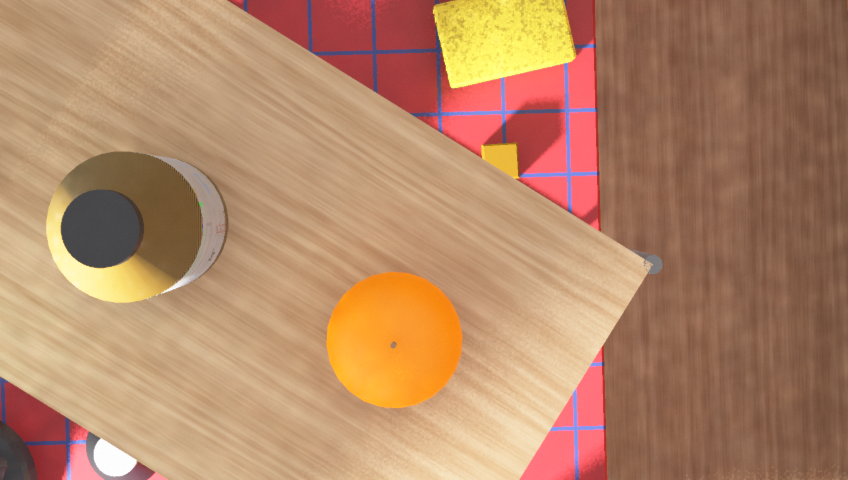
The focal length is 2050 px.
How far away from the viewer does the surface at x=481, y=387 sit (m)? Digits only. 0.97
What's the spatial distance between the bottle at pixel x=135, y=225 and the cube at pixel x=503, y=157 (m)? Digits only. 0.78
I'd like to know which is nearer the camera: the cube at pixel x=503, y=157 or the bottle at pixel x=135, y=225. bottle
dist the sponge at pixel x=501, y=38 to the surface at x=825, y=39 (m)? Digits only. 0.92
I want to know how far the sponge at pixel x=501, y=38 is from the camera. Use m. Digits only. 1.53
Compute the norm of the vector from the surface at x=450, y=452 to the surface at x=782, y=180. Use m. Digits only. 1.46
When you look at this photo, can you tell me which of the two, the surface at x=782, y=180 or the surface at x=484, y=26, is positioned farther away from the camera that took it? surface at x=782, y=180
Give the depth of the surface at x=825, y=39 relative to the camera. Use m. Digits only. 2.36
